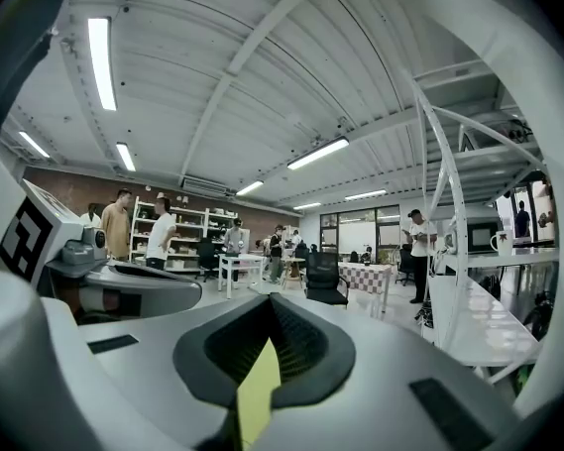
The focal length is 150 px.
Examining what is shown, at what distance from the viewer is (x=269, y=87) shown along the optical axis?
1.390m

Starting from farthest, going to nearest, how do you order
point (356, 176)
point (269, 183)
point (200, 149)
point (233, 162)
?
point (269, 183) > point (356, 176) > point (233, 162) > point (200, 149)

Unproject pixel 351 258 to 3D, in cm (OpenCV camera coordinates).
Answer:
(228.4, 107.8, 469.6)

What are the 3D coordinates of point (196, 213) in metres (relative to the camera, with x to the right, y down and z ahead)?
(-2.407, -0.329, 3.849)

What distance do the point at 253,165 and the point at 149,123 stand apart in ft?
7.340

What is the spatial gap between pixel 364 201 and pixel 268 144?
3579mm

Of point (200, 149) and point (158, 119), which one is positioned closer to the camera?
point (158, 119)

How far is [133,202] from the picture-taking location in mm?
2879

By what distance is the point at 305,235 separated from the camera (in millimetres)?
5791

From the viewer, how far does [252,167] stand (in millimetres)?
3365

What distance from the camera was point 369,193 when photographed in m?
3.743

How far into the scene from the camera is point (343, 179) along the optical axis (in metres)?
3.890

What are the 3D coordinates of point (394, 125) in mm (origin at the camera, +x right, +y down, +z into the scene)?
(1559, -1335, 1549)

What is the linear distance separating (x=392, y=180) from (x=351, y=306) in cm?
298.1

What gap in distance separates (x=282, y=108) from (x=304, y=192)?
3.401 m

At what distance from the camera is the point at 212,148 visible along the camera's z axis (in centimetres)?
255.3

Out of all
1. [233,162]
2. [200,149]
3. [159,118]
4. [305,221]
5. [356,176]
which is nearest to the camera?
[159,118]

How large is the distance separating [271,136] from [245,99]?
32.41 inches

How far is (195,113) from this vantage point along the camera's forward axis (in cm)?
165.3

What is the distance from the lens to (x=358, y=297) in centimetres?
268.8

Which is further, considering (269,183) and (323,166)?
(269,183)

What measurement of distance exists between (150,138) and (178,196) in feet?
5.903

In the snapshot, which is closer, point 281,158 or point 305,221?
point 281,158
